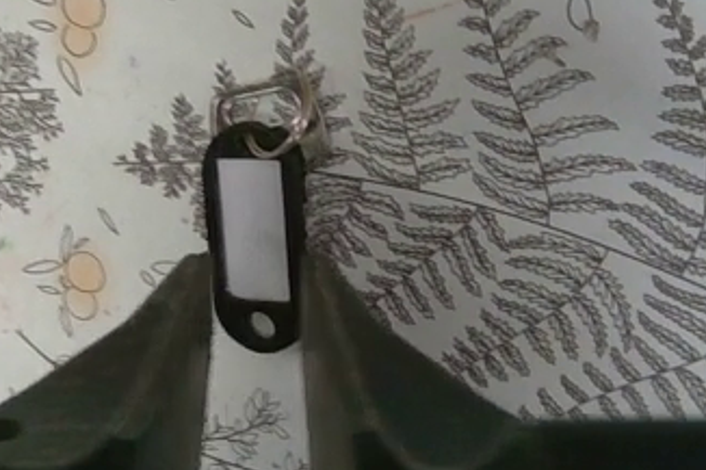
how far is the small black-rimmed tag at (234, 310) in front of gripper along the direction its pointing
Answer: About 0.011 metres.
